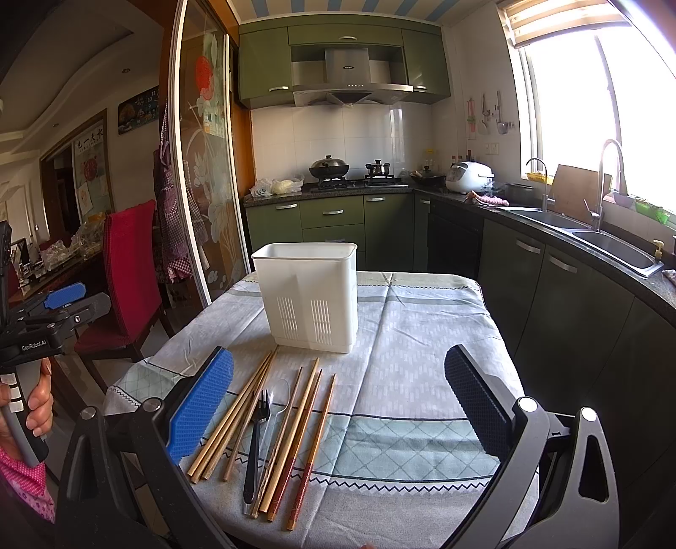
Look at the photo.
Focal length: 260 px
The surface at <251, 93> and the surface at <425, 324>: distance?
The real-world distance between the surface at <251, 93> and the surface at <425, 324> is approximately 203.9 cm.
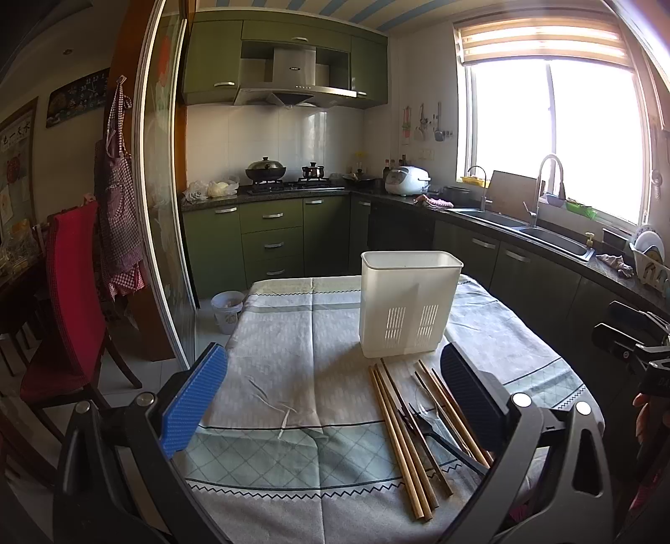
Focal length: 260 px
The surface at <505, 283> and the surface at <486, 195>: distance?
The real-world distance between the surface at <505, 283> and the surface at <486, 195> is approximately 76.4 cm.
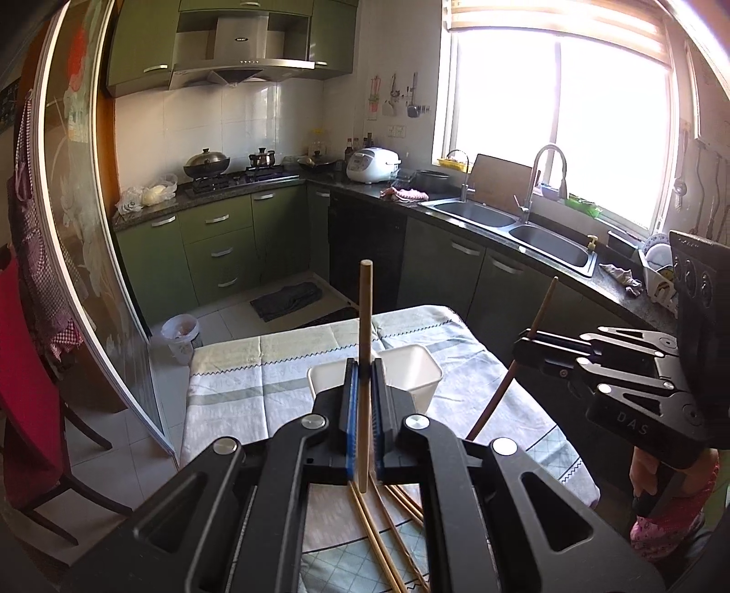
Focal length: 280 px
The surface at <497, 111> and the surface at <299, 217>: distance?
The real-world distance between the surface at <497, 111> and the surface at <299, 217> is approximately 146.6 cm.
